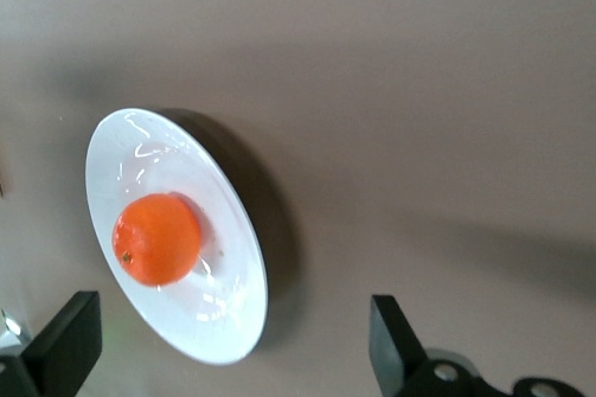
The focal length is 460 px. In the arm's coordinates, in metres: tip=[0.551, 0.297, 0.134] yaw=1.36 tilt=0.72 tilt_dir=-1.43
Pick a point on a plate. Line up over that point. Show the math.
Plate: at (210, 314)
Going straight down, the gripper lands at: (395, 180)
Error right in the image: about -0.144 m
Error up in the image: about -0.159 m
Image right, in the arm's axes = (cos(yaw), sin(yaw)) = (cos(1.36), sin(1.36)) = (0.209, 0.978)
Image up, in the arm's axes = (-sin(yaw), cos(yaw)) = (-0.978, 0.209)
Move = error right * image right + error up * image up = -0.144 * (0.209, 0.978) + (-0.159) * (-0.978, 0.209) = (0.125, -0.174) m
New position = tip + move = (0.551, 0.297) + (0.125, -0.174) = (0.676, 0.123) m
Distance to move = sqrt(0.125^2 + (-0.174)^2) = 0.214 m
Lined up before moving (within 0.02 m)? 0.214 >= 0.02, so no
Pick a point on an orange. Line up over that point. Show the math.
Orange: at (156, 230)
Going straight down, the gripper lands at: (395, 180)
Error right in the image: about -0.168 m
Error up in the image: about -0.073 m
Image right, in the arm's axes = (cos(yaw), sin(yaw)) = (cos(1.36), sin(1.36)) = (0.209, 0.978)
Image up, in the arm's axes = (-sin(yaw), cos(yaw)) = (-0.978, 0.209)
Move = error right * image right + error up * image up = -0.168 * (0.209, 0.978) + (-0.073) * (-0.978, 0.209) = (0.036, -0.180) m
New position = tip + move = (0.551, 0.297) + (0.036, -0.180) = (0.587, 0.117) m
Distance to move = sqrt(0.036^2 + (-0.180)^2) = 0.184 m
Lined up before moving (within 0.02 m)? 0.184 >= 0.02, so no
